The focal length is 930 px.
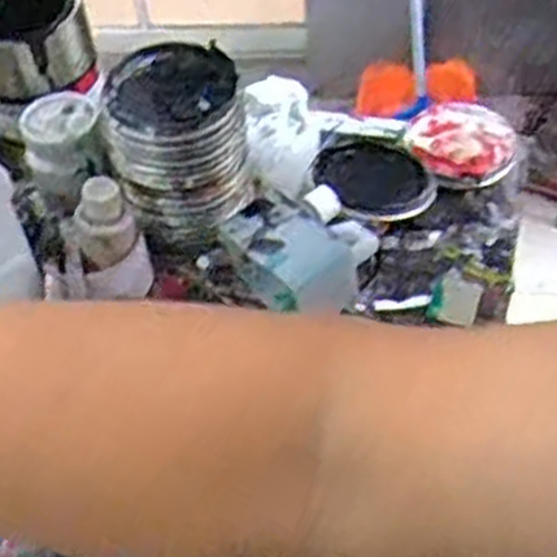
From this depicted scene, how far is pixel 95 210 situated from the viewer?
68.7 centimetres

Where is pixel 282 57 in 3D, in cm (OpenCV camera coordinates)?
(1.2, -60.1, 260.8)

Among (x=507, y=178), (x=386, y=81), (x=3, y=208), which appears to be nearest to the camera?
(x=3, y=208)

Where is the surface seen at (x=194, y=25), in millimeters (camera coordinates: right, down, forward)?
(-218, -652, 2478)

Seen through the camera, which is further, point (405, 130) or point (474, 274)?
point (405, 130)

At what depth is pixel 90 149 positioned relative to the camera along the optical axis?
72.5cm

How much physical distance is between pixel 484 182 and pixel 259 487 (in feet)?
1.878

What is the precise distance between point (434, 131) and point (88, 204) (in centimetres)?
33.2

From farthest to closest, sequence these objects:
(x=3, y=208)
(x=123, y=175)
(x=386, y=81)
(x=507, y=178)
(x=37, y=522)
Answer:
(x=386, y=81) → (x=507, y=178) → (x=123, y=175) → (x=3, y=208) → (x=37, y=522)

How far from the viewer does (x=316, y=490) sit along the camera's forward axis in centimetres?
29.1

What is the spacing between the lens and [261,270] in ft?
2.323

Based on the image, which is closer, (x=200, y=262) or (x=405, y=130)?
(x=200, y=262)

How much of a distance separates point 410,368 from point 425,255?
0.468 meters

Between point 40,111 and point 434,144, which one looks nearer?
point 40,111

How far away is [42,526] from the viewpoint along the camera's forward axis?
30.1cm

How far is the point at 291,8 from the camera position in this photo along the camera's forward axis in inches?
96.11

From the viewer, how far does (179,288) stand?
2.531 ft

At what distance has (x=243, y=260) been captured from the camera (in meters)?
0.714

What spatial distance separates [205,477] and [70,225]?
429 mm

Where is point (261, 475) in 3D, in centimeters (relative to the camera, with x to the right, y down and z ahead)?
(-0.5, 6.3, 29.3)

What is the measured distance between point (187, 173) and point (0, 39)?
0.644ft

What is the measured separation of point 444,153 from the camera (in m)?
0.827

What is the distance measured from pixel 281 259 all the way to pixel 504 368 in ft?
1.370
